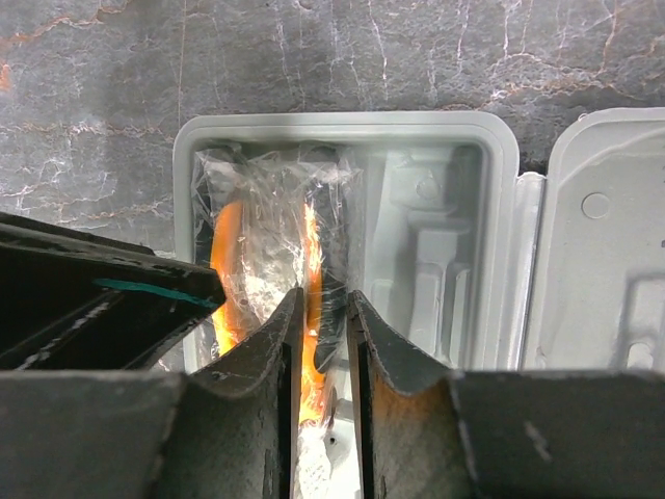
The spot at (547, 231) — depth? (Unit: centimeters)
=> That's 14cm.
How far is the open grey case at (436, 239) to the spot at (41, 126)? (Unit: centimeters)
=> Around 20cm, point to point.
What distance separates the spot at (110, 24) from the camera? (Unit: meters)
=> 0.18m.
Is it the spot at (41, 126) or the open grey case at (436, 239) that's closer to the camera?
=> Closer: the open grey case at (436, 239)
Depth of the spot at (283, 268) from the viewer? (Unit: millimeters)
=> Approximately 149mm.
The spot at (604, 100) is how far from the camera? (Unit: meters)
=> That's 0.13m.
